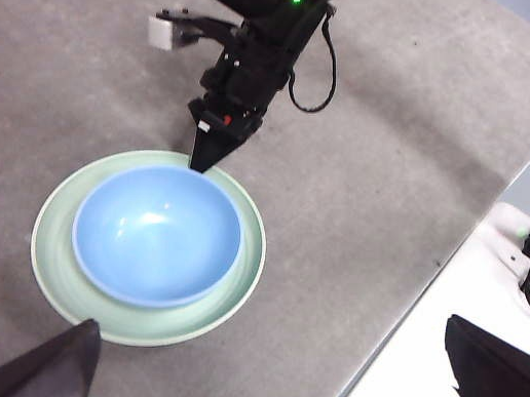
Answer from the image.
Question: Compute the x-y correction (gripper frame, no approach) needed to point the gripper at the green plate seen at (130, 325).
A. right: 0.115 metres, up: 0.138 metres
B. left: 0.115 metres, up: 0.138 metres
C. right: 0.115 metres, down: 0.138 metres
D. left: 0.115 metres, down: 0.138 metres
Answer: D. left: 0.115 metres, down: 0.138 metres

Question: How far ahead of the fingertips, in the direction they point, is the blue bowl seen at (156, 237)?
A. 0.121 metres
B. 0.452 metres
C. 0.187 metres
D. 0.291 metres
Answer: D. 0.291 metres

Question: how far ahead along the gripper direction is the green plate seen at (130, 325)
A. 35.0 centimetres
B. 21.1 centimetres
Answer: B. 21.1 centimetres

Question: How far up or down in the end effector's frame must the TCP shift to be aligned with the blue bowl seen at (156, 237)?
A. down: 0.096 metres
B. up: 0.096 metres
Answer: A. down: 0.096 metres

